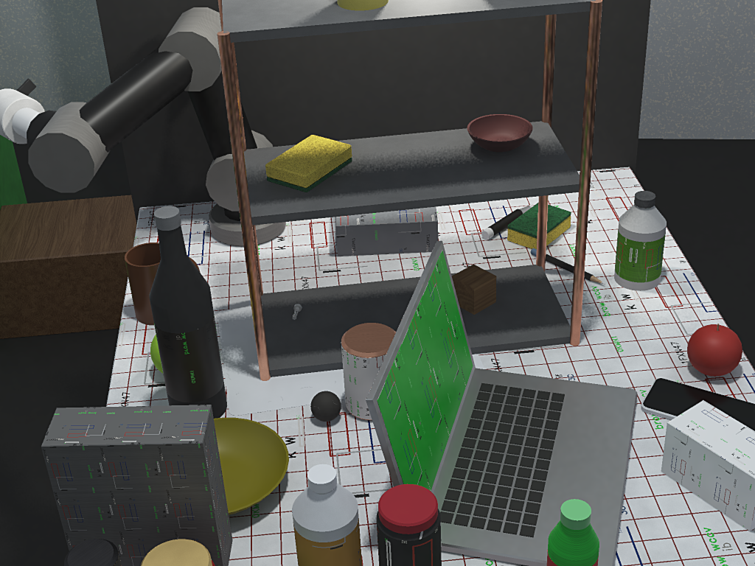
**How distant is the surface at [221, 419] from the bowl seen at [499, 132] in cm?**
55 cm

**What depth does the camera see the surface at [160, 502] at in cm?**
120 cm

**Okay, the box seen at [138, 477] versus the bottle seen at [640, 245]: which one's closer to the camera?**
the box

